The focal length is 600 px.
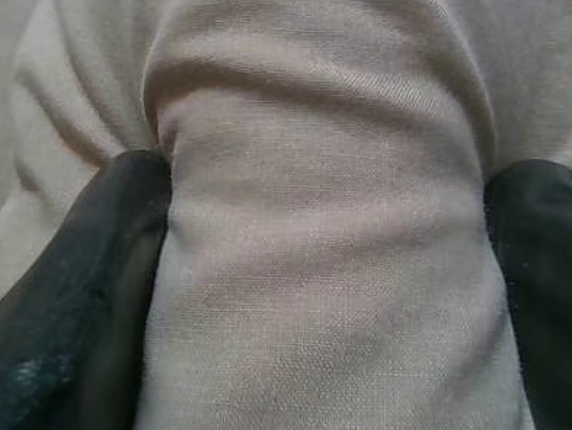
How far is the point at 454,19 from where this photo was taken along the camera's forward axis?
0.07 metres

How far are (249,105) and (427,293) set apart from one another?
0.03 metres

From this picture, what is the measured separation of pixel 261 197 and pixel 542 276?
0.04m

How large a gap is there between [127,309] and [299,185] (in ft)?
0.08

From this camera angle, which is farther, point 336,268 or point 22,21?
point 22,21

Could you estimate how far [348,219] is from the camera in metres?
0.07

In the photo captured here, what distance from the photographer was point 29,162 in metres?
0.11

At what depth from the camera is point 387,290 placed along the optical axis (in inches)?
2.71

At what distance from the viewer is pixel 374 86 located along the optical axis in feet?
0.24

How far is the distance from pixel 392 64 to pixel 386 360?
36mm

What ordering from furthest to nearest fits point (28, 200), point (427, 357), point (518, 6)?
point (28, 200) → point (518, 6) → point (427, 357)

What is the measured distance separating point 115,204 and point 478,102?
51mm

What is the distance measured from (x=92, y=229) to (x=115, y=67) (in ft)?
0.13

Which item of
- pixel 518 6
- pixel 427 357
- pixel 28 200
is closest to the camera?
pixel 427 357

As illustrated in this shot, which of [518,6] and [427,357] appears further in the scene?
[518,6]

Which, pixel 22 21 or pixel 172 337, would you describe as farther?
pixel 22 21

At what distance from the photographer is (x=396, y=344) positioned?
0.07 metres

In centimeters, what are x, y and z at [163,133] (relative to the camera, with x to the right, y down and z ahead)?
(-1.8, -1.2, 8.5)

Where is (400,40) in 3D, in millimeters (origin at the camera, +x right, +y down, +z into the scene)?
(15, -22, 73)

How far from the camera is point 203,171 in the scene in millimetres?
78

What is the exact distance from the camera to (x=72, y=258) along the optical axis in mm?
68

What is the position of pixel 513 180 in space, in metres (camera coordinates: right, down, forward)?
(0.033, -0.005, 0.084)

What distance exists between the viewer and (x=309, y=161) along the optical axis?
0.236ft
